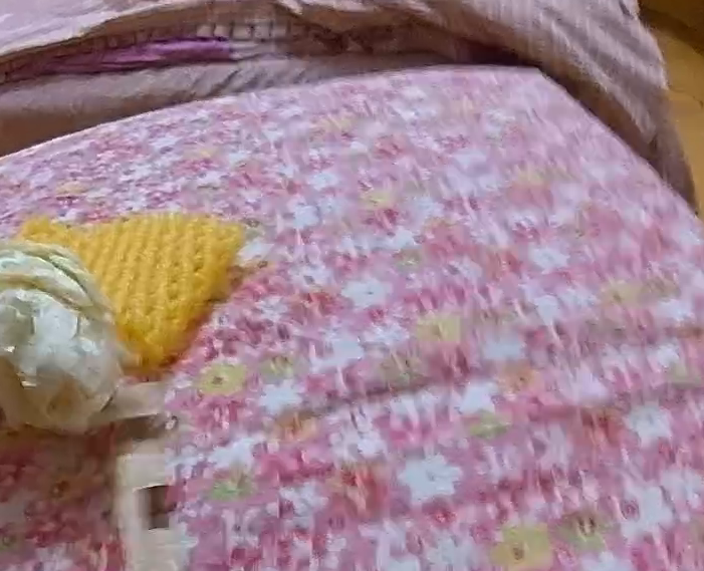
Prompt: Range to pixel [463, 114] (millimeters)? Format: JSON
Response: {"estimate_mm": 277}

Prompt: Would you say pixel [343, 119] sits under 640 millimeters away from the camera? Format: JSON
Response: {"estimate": true}

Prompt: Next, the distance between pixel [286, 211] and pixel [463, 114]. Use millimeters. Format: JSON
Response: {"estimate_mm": 109}

